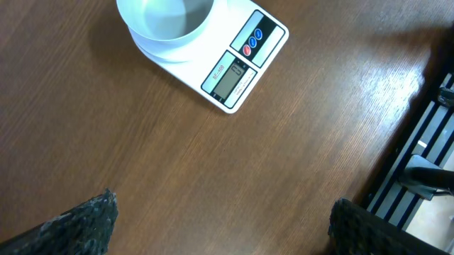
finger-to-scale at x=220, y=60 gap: 11in.
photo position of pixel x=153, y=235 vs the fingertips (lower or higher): Lower.
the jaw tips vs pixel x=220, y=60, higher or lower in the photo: Lower.
